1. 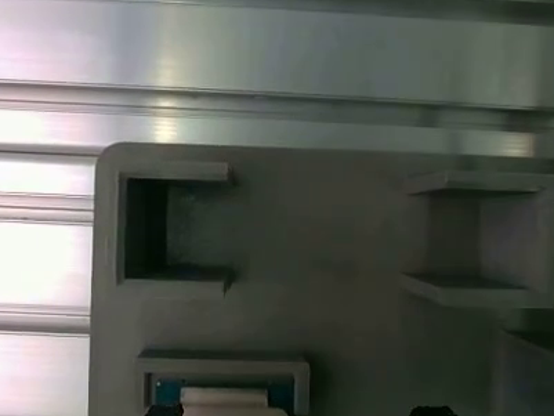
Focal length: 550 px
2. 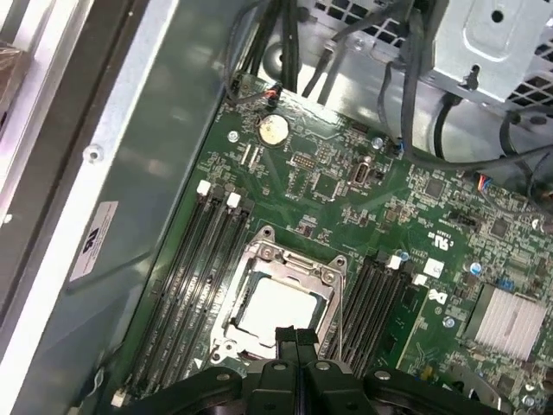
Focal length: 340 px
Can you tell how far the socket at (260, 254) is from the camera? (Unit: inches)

9.3in.

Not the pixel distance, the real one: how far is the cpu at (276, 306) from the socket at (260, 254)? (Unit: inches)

1.5in.

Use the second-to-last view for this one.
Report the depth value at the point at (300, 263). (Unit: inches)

7.5in.

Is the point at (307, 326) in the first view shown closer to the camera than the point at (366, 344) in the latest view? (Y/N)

Y.

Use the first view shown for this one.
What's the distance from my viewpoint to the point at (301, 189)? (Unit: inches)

7.5in.

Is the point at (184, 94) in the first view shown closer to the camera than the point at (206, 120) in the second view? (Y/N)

Y.

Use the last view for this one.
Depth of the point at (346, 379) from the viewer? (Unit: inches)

4.1in.

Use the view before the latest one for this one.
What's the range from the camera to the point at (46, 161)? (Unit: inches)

7.6in.

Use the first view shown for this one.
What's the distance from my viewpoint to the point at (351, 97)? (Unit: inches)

7.8in.

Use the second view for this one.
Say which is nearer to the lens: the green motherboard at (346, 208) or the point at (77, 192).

The point at (77, 192).

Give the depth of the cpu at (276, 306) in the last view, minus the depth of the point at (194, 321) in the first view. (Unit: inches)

1.8in.

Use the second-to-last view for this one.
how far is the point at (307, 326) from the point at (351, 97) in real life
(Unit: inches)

3.3in.

